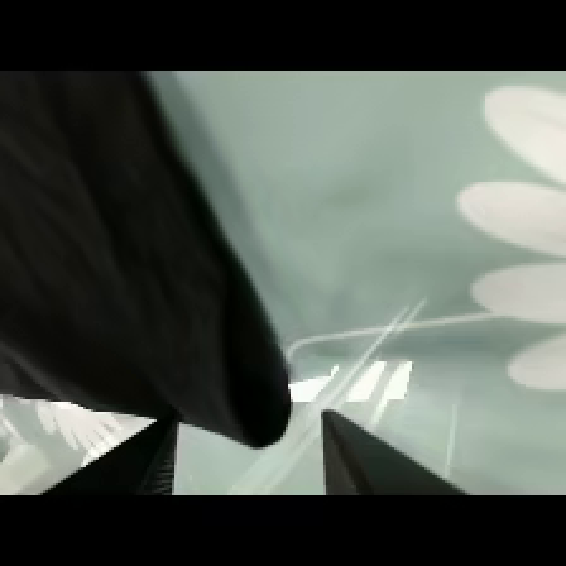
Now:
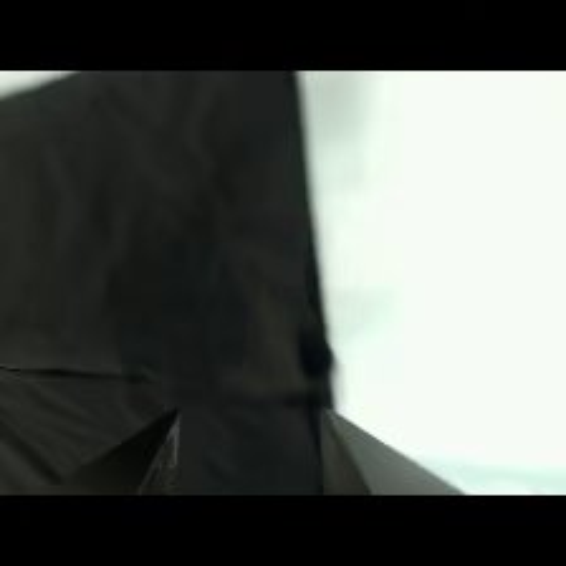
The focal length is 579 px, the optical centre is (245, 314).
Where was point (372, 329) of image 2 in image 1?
out of view
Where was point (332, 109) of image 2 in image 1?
out of view
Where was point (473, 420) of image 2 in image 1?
out of view
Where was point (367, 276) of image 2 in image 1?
out of view
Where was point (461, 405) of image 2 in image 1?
out of view
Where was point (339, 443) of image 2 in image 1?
on the gripper
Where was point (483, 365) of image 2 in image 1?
out of view
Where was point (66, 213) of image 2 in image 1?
out of view
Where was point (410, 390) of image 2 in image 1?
out of view
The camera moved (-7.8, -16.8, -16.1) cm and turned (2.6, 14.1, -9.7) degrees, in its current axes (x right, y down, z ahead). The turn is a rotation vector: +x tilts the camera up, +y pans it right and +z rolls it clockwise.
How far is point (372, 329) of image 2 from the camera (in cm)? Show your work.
Match in image 1: out of view, so can't triangulate
Depth by eye ~ 24.8 cm
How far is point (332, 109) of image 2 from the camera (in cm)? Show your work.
Match in image 1: out of view, so can't triangulate
Depth by eye ~ 21.3 cm
